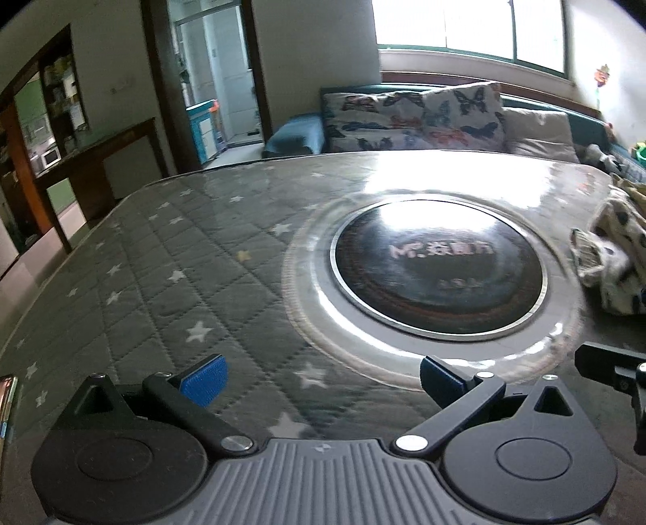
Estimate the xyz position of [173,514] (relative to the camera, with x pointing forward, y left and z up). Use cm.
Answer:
(3.5, 2.6, -3.9)

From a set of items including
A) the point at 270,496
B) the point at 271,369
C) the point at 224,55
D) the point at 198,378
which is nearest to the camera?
the point at 270,496

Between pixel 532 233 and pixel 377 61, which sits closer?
pixel 532 233

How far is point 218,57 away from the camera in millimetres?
3053

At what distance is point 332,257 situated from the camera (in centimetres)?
29.9

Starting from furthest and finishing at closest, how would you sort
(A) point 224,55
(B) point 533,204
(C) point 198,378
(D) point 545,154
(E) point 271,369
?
(A) point 224,55
(D) point 545,154
(B) point 533,204
(E) point 271,369
(C) point 198,378

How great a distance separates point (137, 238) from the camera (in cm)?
39.0

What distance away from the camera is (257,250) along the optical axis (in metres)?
0.320

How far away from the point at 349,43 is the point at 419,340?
2.002 meters

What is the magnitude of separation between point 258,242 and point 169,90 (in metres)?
2.267

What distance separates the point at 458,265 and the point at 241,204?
0.305m

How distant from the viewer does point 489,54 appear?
5.839ft

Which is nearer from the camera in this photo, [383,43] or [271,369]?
[271,369]

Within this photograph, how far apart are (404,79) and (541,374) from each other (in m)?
2.145

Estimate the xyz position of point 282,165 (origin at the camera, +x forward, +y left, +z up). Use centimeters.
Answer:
(53.1, 7.8, 22.4)

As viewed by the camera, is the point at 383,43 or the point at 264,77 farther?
the point at 383,43

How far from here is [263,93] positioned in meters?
1.700

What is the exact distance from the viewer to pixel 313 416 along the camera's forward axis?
17.4 cm

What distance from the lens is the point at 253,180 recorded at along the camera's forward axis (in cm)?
49.1

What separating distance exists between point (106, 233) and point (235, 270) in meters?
0.342

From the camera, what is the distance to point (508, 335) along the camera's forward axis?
20.1 centimetres

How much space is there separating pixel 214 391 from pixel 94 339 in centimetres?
22.6

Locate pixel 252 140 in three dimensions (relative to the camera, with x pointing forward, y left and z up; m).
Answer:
(3.482, 0.921, 1.868)
